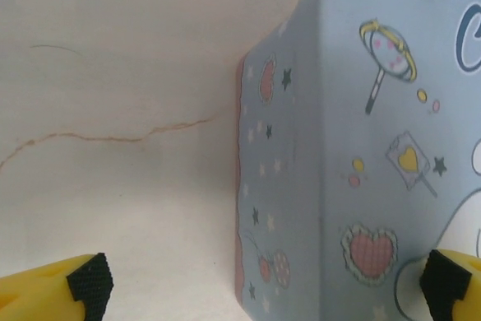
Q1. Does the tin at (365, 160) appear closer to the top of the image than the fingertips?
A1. yes

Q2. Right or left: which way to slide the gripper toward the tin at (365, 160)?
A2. right

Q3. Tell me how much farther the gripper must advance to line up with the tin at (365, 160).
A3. 8 mm

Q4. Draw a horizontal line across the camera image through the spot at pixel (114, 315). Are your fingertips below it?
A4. no

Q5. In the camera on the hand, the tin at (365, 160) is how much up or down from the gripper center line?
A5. 32 mm up

